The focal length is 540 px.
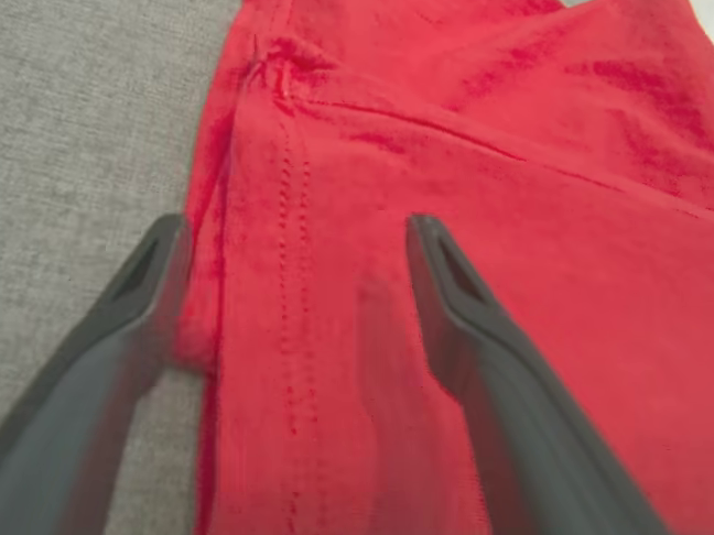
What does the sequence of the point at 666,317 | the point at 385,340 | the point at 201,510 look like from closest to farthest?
the point at 201,510 < the point at 385,340 < the point at 666,317

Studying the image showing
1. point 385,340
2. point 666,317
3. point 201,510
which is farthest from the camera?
point 666,317

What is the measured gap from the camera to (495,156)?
148 millimetres

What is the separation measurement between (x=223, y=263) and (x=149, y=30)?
8.3 centimetres

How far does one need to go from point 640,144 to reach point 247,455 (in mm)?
171

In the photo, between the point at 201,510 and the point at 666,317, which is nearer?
the point at 201,510

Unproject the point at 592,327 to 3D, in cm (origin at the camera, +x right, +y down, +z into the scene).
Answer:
(5.9, 1.4, 14.7)

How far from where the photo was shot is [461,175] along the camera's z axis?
0.477ft

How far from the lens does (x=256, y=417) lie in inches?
3.97

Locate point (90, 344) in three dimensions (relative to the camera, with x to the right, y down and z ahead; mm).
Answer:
(-37, 11, 72)

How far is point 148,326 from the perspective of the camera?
7.9 centimetres

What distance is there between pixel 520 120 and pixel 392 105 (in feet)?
0.20

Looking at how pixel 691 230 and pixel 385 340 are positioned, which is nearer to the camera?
pixel 385 340

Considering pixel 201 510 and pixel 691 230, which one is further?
pixel 691 230

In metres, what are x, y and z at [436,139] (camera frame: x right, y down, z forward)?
(0.021, -0.034, 0.142)

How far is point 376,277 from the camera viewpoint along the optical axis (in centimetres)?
12.6

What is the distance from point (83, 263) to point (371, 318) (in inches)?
2.47

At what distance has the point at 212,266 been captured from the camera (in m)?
0.11

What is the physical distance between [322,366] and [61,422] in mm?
56

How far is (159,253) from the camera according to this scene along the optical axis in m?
0.09

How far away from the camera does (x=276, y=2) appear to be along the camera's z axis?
160mm

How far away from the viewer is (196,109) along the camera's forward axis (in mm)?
138

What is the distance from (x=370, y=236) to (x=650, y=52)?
0.16 meters
